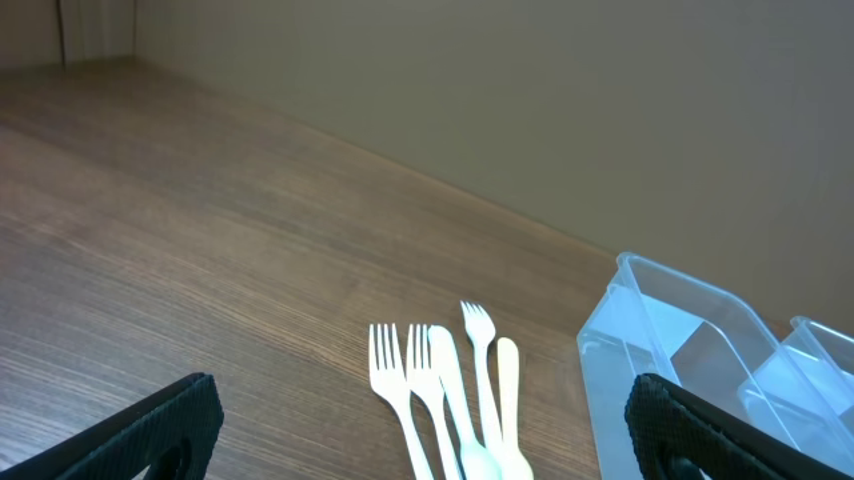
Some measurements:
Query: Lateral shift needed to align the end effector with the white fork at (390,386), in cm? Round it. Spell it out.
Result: Left by three centimetres
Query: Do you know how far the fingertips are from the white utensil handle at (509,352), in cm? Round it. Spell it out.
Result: Twenty-nine centimetres
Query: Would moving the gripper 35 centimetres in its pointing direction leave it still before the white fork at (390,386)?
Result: No
